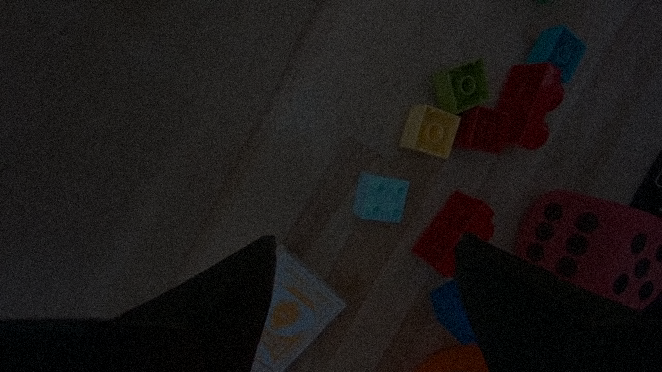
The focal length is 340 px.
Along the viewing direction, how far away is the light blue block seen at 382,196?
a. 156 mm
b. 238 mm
b
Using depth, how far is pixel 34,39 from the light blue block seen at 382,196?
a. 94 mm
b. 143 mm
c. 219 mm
c
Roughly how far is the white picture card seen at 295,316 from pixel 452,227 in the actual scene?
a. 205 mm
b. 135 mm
b
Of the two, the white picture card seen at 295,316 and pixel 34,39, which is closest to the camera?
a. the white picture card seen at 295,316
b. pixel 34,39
b
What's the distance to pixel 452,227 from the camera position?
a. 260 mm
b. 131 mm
a
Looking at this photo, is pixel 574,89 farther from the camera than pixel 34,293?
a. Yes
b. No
a
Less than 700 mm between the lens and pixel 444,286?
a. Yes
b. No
a
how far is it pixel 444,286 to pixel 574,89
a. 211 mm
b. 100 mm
a
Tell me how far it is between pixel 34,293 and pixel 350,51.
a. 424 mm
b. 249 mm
b
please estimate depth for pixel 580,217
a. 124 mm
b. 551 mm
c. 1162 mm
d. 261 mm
d
